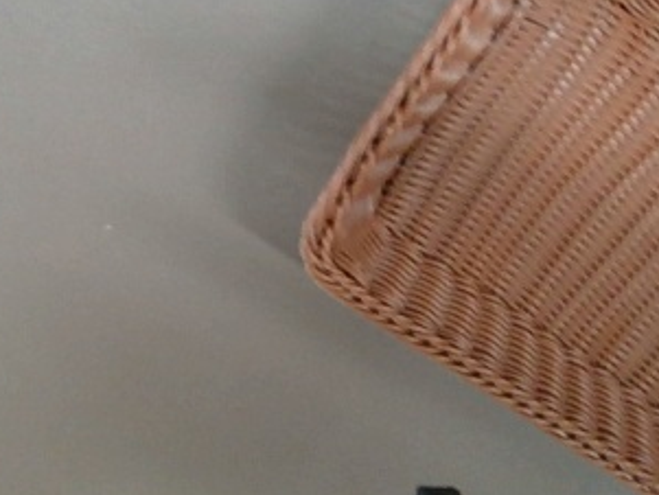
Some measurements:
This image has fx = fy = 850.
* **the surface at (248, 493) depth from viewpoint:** 57.9 cm
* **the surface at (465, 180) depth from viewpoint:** 50.2 cm
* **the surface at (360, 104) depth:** 49.5 cm
